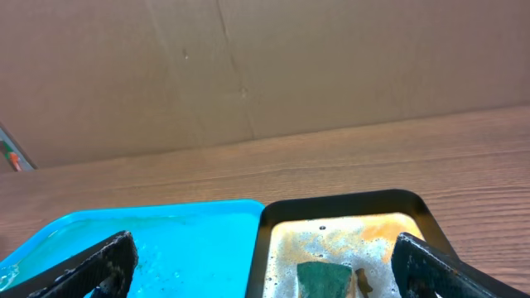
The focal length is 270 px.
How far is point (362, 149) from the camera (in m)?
0.509
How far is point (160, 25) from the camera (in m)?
0.564
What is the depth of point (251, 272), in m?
0.276
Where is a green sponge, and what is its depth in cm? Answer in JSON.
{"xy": [325, 277], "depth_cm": 25.0}
